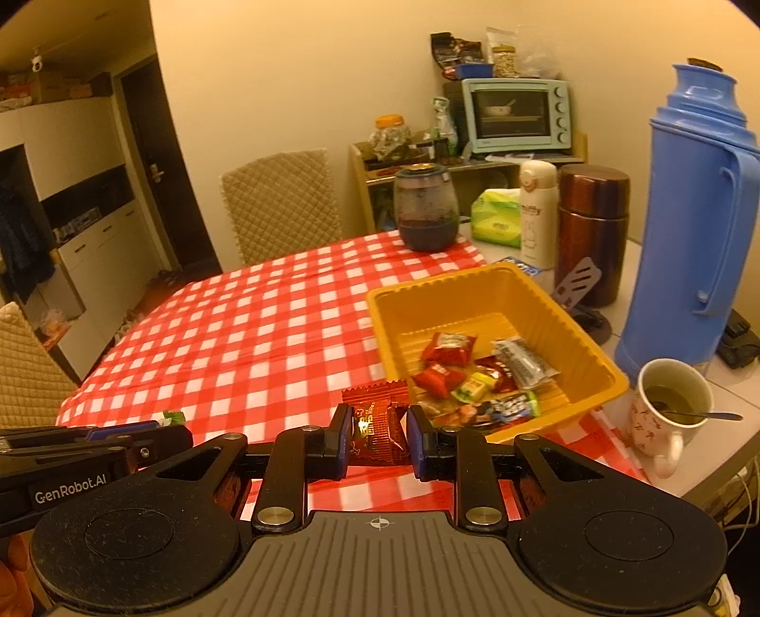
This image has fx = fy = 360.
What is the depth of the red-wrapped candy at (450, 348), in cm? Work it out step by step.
Real size ≈ 5.4 cm
Edges: (427, 346), (471, 351)
Size in the image = √((471 − 427)² + (351 − 346)²) = 44 px
Distance = focal length × real size ÷ size in the image = 360 × 5.4 ÷ 44 = 44.2 cm
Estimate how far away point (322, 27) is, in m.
1.065
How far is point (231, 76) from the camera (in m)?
1.122
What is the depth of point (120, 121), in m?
2.101
